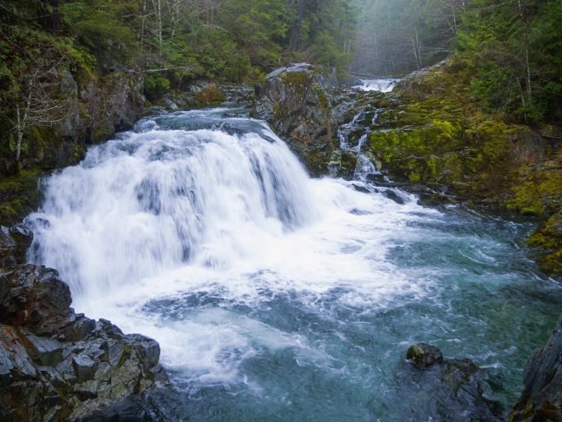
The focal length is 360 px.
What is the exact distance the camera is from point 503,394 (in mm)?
4842

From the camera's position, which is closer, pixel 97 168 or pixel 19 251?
pixel 19 251

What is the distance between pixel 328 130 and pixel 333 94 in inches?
255

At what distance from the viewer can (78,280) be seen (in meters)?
7.95

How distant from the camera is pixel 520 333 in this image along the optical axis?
630 centimetres

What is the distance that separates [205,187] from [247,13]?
20.1 metres

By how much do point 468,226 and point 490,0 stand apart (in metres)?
12.2

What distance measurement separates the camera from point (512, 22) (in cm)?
1651

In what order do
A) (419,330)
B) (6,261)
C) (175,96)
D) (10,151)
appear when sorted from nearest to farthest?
(6,261) → (419,330) → (10,151) → (175,96)

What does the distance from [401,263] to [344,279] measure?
183 cm

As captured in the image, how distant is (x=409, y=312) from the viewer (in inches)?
280

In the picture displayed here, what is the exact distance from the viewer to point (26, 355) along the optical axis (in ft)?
14.5

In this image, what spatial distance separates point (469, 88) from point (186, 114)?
13.1 metres

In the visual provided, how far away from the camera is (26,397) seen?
412 centimetres

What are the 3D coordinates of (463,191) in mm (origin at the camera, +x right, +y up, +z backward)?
(7031, 733, -13577)

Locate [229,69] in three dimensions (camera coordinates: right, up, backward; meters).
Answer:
(-3.32, 9.11, -23.22)

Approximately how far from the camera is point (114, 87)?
12.8 m

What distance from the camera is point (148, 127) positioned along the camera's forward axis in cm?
1388

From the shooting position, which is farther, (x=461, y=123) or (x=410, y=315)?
(x=461, y=123)

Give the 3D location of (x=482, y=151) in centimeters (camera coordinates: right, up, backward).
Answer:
(806, 238, -1404)

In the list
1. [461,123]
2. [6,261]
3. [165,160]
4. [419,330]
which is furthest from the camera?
[461,123]

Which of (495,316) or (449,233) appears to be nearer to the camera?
(495,316)

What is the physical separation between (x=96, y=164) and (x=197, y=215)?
3409mm
